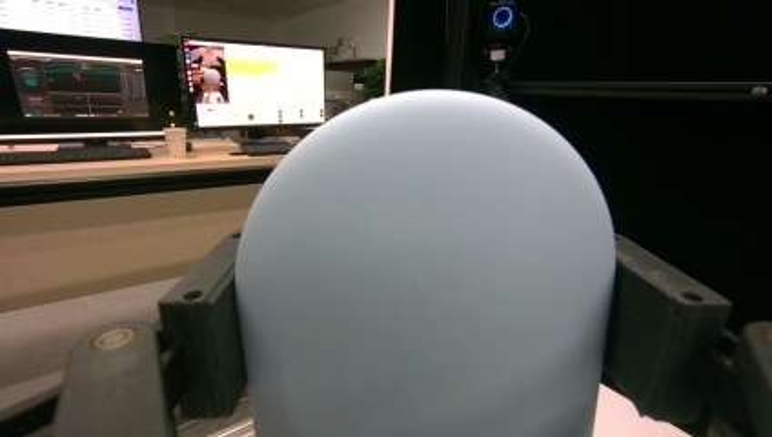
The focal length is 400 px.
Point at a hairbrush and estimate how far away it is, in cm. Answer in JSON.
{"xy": [423, 274], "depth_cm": 6.8}
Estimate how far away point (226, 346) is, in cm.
7.6
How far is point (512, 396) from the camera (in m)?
0.069
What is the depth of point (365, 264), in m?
0.069
